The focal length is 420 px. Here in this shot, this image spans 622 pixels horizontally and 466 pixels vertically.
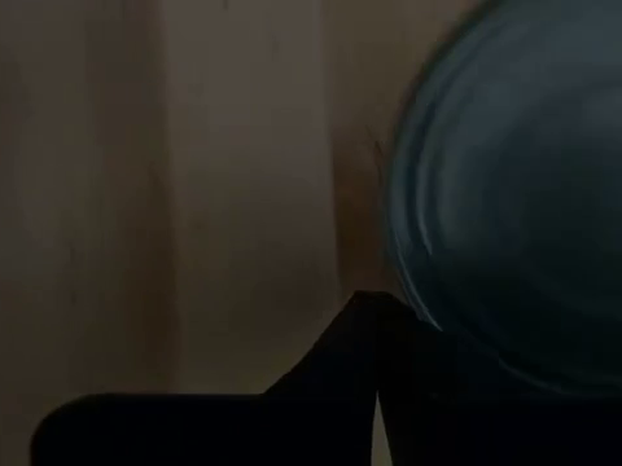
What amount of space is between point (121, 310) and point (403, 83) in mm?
97

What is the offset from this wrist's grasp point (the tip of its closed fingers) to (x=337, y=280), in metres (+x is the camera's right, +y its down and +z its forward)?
(-0.009, -0.006, 0.009)

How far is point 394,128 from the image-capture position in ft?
0.39

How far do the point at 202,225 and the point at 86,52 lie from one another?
5.0 centimetres

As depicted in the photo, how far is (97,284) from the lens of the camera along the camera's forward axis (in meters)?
0.10

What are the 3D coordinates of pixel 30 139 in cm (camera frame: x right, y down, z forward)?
(-6.6, -2.2, 10.2)

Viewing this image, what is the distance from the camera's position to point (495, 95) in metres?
0.11

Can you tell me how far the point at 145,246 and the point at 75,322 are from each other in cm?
2.4

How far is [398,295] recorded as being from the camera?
120 mm

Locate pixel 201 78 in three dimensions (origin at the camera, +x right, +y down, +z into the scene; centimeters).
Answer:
(-2.8, -4.0, 10.9)

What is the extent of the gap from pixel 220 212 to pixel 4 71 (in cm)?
5.8

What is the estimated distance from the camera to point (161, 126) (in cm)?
10.8

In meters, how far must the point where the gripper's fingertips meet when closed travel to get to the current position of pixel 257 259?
0.03

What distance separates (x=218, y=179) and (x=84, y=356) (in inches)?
2.13

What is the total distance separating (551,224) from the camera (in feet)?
0.37

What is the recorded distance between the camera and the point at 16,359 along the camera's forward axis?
4.01 inches

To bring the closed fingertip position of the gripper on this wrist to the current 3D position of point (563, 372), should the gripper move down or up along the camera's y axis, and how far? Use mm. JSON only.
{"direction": "down", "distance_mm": 20}

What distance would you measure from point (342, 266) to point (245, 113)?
1.91 inches

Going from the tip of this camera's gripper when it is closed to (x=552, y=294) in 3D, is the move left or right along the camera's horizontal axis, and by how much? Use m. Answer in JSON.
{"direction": "right", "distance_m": 0.050}

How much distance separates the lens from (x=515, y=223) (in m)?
0.11

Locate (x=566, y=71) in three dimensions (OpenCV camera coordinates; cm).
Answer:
(6.8, -4.3, 10.8)

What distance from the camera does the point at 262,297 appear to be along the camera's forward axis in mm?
113
